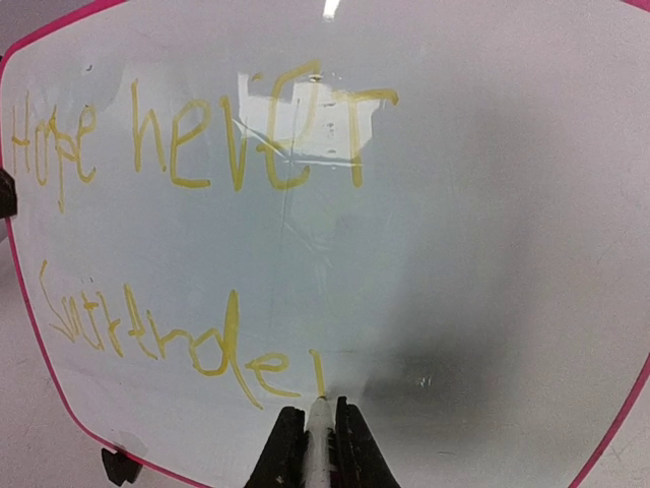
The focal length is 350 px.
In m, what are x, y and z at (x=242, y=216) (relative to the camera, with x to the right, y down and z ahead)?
(-0.027, -0.010, 0.125)

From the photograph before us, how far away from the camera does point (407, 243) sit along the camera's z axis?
0.114 metres

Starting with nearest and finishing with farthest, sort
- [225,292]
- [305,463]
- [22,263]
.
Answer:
[305,463], [225,292], [22,263]

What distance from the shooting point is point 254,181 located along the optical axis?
0.120 m

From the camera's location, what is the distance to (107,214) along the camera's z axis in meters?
0.141

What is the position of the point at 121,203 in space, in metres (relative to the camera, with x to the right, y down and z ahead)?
(-0.086, -0.018, 0.137)

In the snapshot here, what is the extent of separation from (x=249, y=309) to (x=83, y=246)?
96mm

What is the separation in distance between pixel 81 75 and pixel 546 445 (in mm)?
280

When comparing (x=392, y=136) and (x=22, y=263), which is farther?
(x=22, y=263)

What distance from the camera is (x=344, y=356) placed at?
0.436 ft

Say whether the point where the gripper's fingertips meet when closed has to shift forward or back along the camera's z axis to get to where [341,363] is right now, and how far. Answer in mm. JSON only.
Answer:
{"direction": "forward", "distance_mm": 40}

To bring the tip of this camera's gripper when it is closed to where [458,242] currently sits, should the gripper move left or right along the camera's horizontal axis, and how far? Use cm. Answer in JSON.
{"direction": "right", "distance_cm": 4.5}

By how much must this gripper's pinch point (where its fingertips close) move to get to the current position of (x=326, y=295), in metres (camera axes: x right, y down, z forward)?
(0.001, -0.033, 0.033)

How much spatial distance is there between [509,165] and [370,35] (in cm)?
6.0

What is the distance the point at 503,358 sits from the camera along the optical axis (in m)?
0.118

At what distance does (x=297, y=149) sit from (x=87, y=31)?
119 mm

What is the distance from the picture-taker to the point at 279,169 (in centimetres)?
11.6

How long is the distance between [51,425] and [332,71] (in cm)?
36.6

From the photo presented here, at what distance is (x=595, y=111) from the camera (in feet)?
0.278

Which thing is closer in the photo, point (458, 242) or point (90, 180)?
point (458, 242)

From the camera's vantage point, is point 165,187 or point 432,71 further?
point 165,187

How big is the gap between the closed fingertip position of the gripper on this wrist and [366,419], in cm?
5.8

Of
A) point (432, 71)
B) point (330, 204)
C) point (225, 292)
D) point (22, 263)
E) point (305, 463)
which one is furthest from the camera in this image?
point (22, 263)

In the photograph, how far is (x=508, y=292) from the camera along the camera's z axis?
0.363 ft

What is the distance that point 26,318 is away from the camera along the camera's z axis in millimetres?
326

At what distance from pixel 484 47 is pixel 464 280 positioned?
78mm

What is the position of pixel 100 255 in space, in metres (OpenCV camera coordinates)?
(-0.107, 0.005, 0.150)
